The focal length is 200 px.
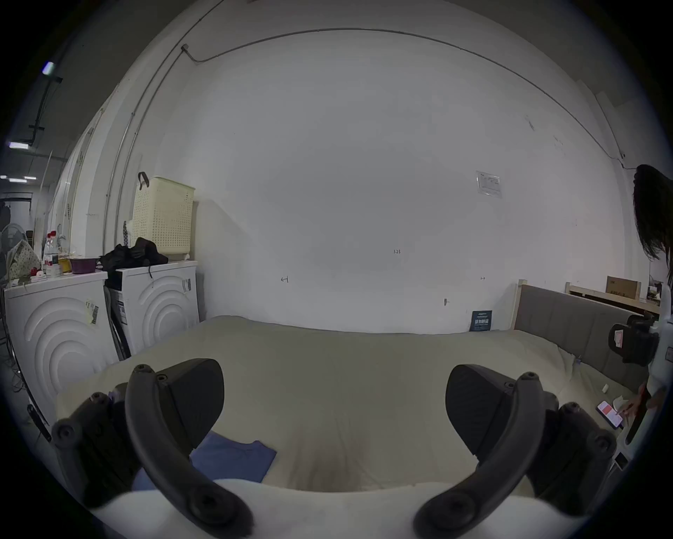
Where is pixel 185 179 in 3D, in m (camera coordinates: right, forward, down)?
(-1.179, 1.146, -0.703)

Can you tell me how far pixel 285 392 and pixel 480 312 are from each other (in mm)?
1249

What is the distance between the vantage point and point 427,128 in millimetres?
1004

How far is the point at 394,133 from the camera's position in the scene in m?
1.025

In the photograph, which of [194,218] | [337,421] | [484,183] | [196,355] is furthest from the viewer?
[194,218]

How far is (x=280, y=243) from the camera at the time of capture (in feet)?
3.750

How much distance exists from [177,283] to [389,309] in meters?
1.255

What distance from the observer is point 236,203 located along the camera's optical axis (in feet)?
3.740

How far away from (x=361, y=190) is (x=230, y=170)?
89.4 cm

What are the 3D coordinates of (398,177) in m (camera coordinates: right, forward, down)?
(0.364, 1.056, -0.545)

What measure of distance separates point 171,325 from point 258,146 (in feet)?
4.020

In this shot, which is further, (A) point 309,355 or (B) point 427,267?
(B) point 427,267

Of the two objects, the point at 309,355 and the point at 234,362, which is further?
the point at 309,355

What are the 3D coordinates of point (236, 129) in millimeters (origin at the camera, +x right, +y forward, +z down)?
(-726, 1082, -1015)

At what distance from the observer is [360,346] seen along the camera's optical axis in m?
0.906

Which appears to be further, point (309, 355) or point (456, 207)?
point (456, 207)

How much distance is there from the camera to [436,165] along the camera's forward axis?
40.57 inches

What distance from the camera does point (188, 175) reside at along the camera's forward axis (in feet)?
3.746

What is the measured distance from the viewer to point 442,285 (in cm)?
109.4

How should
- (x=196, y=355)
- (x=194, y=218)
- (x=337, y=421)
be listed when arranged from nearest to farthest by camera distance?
(x=337, y=421)
(x=196, y=355)
(x=194, y=218)

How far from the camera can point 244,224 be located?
1.149 metres

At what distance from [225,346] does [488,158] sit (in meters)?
1.939

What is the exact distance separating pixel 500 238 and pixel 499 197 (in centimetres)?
29.1
